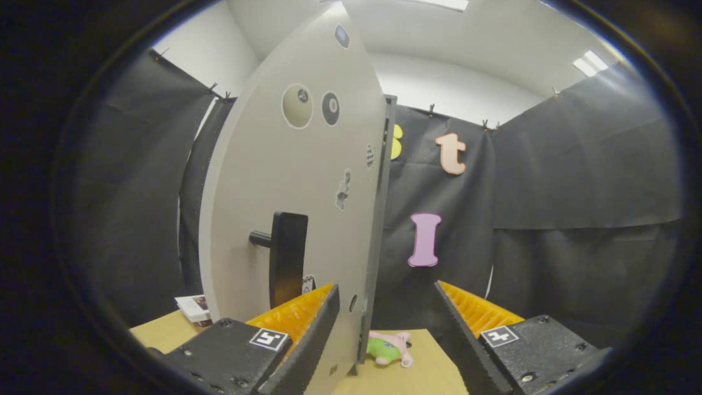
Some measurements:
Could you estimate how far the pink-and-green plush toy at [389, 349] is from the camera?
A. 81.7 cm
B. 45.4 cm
B

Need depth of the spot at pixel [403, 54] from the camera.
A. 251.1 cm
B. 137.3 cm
B

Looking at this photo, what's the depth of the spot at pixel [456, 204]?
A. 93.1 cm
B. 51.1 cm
A

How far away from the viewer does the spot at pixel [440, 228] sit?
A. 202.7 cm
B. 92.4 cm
B

